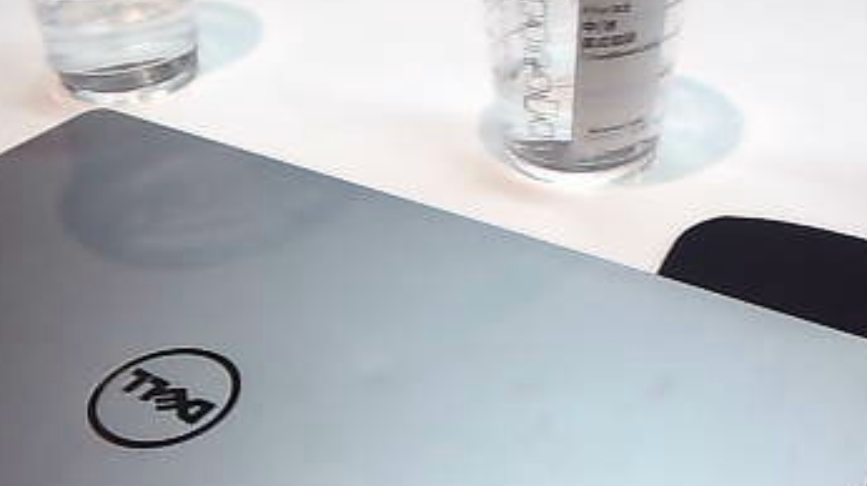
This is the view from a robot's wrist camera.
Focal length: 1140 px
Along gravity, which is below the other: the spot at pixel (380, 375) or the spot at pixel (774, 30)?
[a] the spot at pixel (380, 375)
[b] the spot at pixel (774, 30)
[b] the spot at pixel (774, 30)

